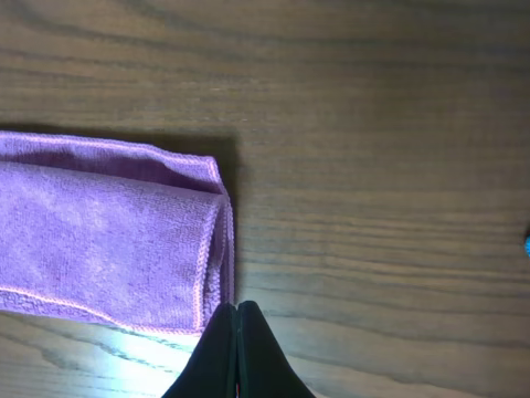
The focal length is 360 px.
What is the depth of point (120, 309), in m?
0.20
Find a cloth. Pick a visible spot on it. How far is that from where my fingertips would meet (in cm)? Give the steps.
Where the fingertips would meet: at (231, 329), depth ~ 9.5 cm
Cloth: at (66, 227), depth ~ 20.8 cm
Forward = object depth - fingertip depth = 20.8 - 9.5 = 11.3 cm
Right of the fingertips ~ -9.6 cm
Down from the fingertips ~ -1.8 cm
Total distance = sqrt(forward**2 + right**2 + down**2) = sqrt(11.3**2 + (-9.6)**2 + (-1.8)**2) = 14.9 cm
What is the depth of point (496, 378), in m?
0.20
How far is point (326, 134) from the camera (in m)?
0.20
